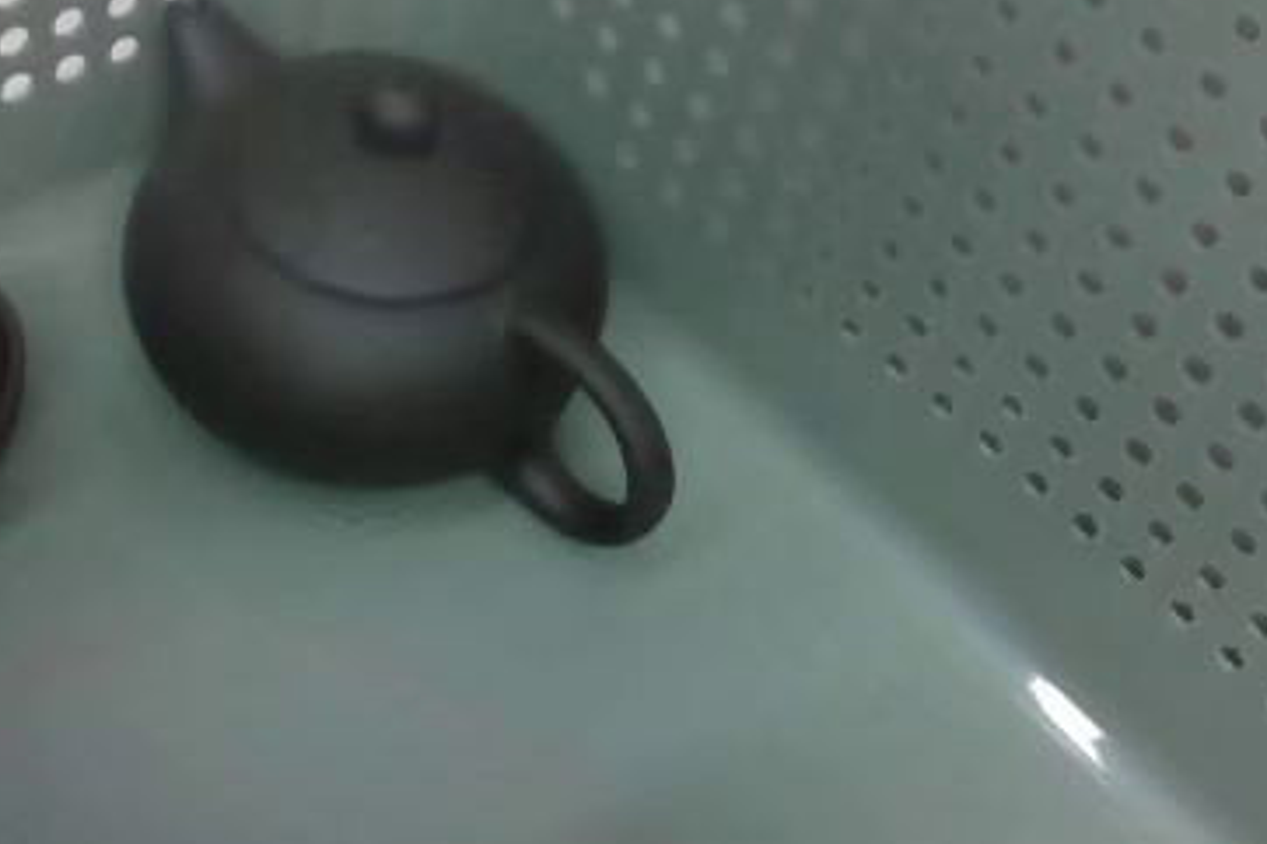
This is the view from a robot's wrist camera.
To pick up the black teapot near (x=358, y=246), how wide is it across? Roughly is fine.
8 centimetres, roughly.
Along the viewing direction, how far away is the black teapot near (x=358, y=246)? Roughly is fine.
The depth is 33 centimetres.
